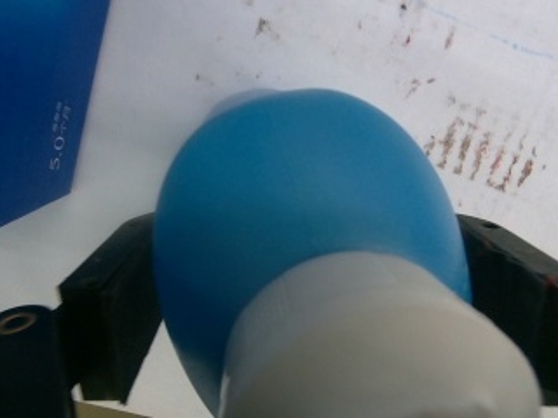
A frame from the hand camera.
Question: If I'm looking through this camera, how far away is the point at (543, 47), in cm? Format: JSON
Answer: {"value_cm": 21.5}

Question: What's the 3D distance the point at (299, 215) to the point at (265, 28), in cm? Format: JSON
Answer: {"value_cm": 15.8}

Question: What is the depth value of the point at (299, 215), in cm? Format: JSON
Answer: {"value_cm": 6.7}

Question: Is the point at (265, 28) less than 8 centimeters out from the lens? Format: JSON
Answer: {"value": false}

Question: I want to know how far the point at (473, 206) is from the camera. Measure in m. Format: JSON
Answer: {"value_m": 0.236}

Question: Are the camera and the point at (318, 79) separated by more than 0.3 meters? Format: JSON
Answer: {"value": false}

